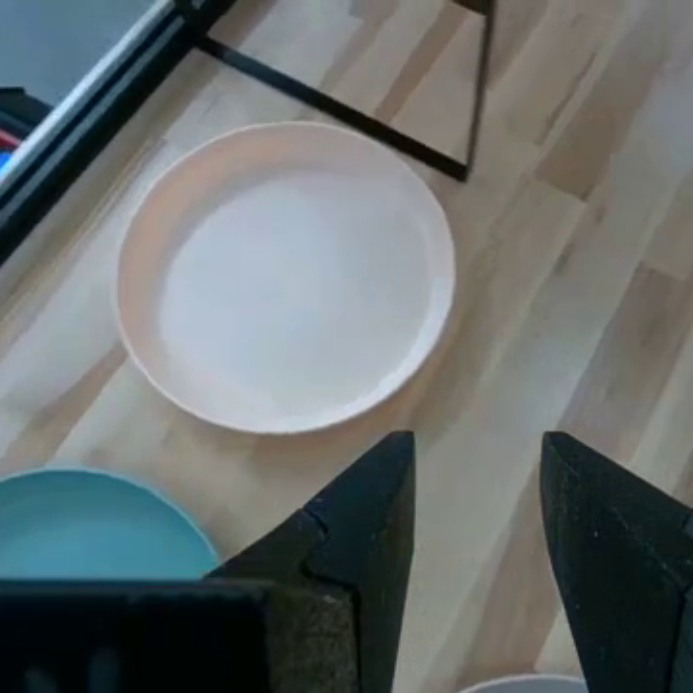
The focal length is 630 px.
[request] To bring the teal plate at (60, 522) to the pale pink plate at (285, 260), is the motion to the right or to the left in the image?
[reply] Right
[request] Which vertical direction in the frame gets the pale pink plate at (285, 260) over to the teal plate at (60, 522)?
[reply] Down
